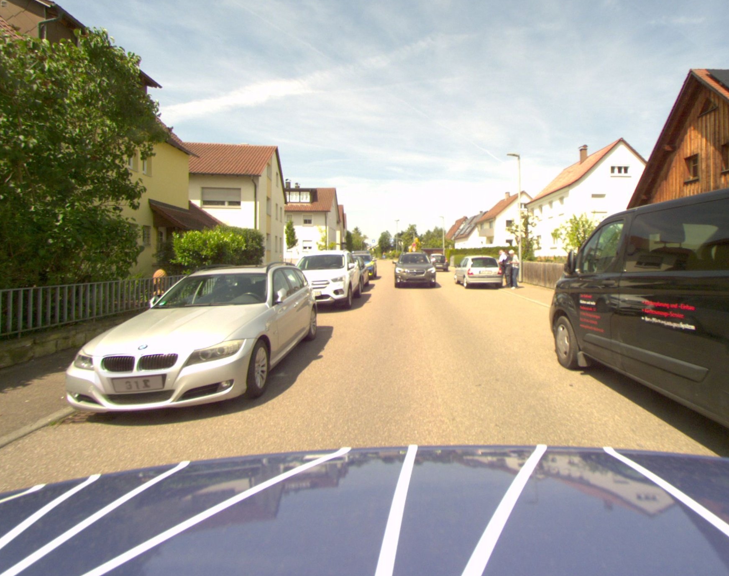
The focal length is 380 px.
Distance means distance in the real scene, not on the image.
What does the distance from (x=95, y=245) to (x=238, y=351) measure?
4944mm

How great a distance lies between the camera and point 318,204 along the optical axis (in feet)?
145

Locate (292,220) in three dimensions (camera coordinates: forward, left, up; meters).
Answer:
(40.03, 7.07, 7.05)

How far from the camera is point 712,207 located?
47.8 feet

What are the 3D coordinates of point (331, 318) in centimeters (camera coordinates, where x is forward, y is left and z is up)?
(1023, 77, -78)

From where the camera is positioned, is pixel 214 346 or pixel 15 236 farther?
pixel 15 236

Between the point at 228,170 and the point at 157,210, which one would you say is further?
the point at 228,170

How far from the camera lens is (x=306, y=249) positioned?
1735 inches

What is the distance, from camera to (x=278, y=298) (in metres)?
6.03

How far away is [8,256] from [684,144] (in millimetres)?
23395

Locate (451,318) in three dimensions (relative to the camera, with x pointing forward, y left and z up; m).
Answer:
(9.52, -2.28, -0.76)

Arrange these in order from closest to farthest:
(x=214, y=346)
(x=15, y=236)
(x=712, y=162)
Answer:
(x=214, y=346) < (x=15, y=236) < (x=712, y=162)

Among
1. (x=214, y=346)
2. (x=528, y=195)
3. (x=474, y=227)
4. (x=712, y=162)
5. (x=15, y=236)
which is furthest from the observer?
(x=474, y=227)

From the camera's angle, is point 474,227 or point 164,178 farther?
point 474,227

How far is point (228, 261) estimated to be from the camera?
12.4 meters

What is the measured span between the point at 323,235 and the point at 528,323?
36.7 meters

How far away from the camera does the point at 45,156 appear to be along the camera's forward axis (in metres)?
6.28

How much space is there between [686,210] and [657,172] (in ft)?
8.67

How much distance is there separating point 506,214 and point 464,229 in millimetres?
22111

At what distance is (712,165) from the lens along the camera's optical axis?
1440cm

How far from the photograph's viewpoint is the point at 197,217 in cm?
1985

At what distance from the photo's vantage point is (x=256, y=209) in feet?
83.8

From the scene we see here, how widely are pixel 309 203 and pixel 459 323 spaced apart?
37820 mm
